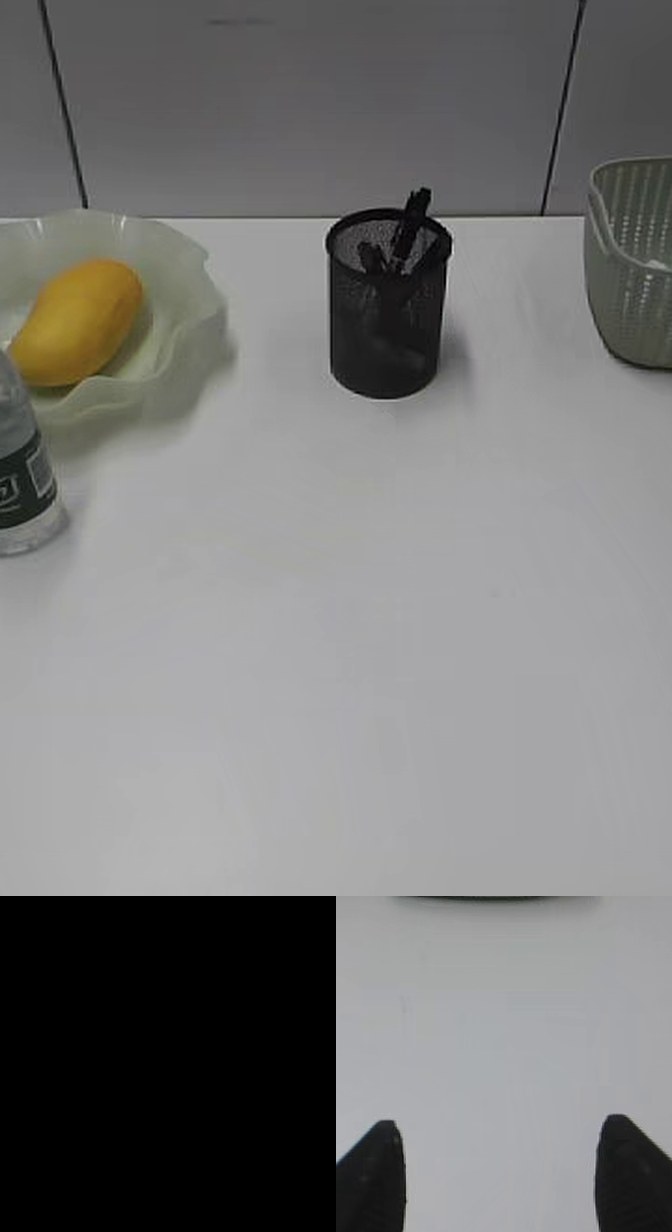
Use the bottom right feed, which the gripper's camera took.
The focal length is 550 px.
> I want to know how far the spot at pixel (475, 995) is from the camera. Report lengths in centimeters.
About 43.9 cm.
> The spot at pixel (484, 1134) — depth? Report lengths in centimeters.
Its depth is about 36.5 cm.
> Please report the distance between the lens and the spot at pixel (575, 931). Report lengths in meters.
I'd estimate 0.488 m.
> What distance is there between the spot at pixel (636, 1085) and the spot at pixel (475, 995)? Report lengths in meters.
Roughly 0.144 m in a straight line.
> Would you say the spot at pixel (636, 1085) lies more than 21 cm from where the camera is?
yep
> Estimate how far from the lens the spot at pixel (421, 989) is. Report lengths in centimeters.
About 44.1 cm.
